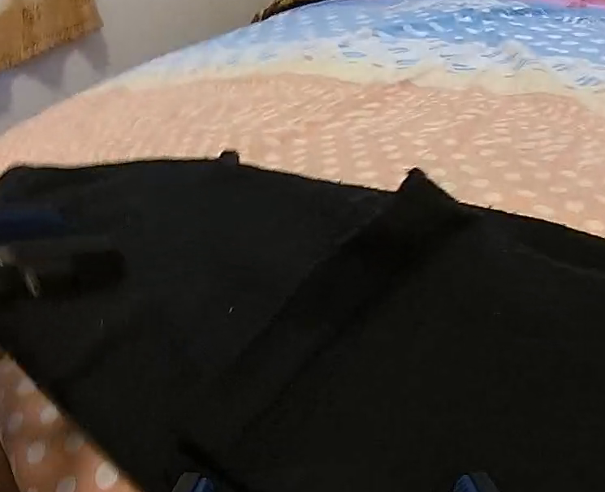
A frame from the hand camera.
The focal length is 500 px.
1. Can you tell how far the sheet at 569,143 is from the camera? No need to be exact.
Looks like 28 centimeters.
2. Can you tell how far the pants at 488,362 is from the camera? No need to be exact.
Looks like 13 centimeters.
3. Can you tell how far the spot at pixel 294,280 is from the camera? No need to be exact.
Looks like 17 centimeters.
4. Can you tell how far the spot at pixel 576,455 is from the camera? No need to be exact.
Looks like 10 centimeters.
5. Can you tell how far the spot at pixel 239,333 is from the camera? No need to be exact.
Looks like 16 centimeters.
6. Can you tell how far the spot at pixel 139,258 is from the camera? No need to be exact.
Looks like 22 centimeters.
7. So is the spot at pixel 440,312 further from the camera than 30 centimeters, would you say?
no
